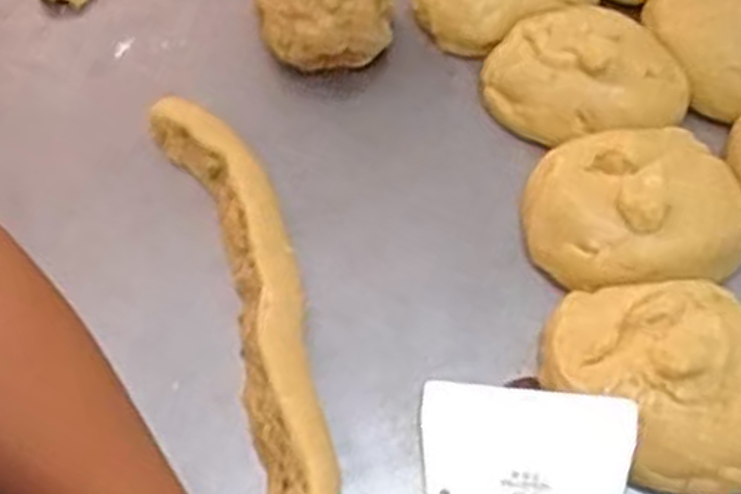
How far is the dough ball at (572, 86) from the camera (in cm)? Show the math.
Endpoints: (481, 97), (678, 64)
Physical size ~ 15.9 cm
Apparent size = sqrt((678 - 481)**2 + (97 - 64)**2) = 200 px
Focal length ~ 970 px
Distance from the camera = focal length * physical size / apparent size = 970 * 15.9 / 200 = 77.1 cm
